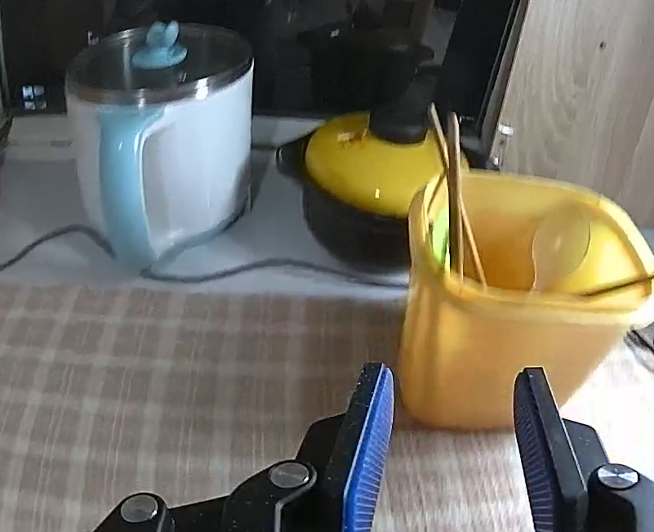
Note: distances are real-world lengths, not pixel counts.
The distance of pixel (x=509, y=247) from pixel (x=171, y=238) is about 0.268 m.
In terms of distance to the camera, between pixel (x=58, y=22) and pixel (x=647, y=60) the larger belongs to pixel (x=58, y=22).
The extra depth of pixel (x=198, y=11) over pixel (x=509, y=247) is 0.162 m.
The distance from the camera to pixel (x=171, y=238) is 0.409 m.
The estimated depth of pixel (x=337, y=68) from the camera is 0.541 m.
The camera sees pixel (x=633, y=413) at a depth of 0.332 m.
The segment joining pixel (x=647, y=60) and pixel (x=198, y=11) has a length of 0.481 m.
